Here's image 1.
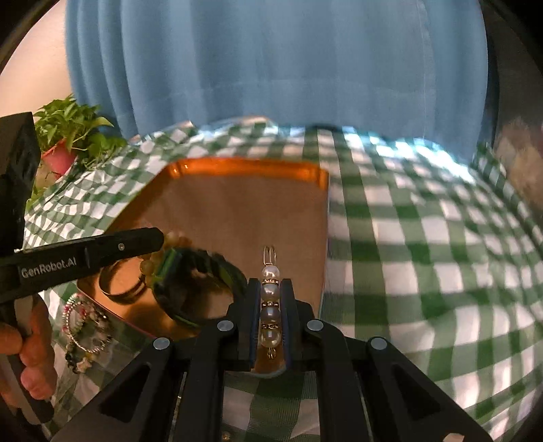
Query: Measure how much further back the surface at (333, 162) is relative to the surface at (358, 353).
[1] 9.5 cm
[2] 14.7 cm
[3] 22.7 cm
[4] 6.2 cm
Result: [3] 22.7 cm
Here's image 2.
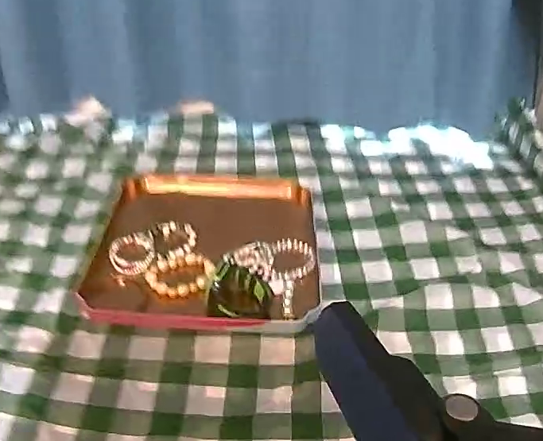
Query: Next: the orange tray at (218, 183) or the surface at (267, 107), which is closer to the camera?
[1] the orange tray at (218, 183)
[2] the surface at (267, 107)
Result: [1] the orange tray at (218, 183)
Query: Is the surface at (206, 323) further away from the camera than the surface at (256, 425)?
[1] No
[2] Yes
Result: [2] Yes
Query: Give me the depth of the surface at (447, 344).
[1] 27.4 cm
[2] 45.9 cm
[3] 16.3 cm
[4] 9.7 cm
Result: [2] 45.9 cm
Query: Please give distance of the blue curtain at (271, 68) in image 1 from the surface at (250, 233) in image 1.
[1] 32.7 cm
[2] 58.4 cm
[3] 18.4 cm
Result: [1] 32.7 cm
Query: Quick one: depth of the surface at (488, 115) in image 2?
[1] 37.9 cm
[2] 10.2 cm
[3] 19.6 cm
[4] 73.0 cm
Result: [4] 73.0 cm
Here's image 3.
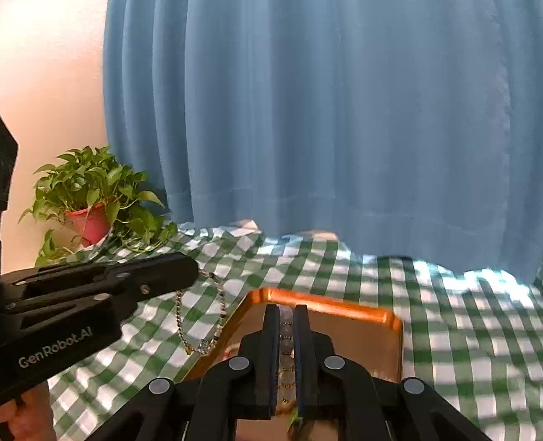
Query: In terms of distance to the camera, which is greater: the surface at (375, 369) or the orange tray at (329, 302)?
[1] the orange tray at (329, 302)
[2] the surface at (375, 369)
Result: [1] the orange tray at (329, 302)
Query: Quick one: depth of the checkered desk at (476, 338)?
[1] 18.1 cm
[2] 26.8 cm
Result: [2] 26.8 cm
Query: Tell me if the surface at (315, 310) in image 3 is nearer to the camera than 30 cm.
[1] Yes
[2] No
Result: [2] No
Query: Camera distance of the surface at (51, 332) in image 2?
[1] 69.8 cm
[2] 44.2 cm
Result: [2] 44.2 cm
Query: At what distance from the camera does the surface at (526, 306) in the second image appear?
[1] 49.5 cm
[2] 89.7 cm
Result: [1] 49.5 cm
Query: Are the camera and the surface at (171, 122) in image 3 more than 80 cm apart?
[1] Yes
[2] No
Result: [2] No
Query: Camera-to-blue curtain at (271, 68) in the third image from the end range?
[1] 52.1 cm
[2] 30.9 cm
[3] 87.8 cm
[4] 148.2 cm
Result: [2] 30.9 cm
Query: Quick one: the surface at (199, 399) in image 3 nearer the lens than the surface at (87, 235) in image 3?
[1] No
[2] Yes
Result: [2] Yes
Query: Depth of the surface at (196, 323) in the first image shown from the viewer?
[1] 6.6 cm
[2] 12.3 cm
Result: [2] 12.3 cm
